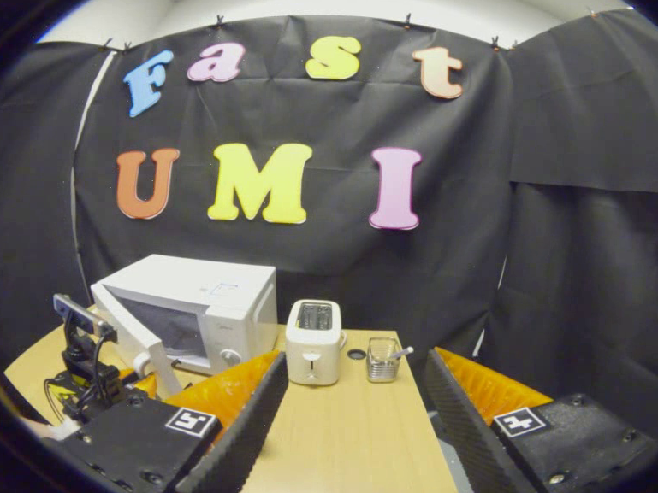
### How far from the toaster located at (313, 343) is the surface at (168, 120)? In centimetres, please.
108.5

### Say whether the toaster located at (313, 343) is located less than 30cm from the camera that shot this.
No.

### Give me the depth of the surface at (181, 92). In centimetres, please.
82.2

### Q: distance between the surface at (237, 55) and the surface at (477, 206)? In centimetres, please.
115.8

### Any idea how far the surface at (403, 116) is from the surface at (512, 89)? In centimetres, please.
51.5

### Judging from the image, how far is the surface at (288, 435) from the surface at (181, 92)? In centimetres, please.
133.6

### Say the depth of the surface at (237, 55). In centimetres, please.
78.5

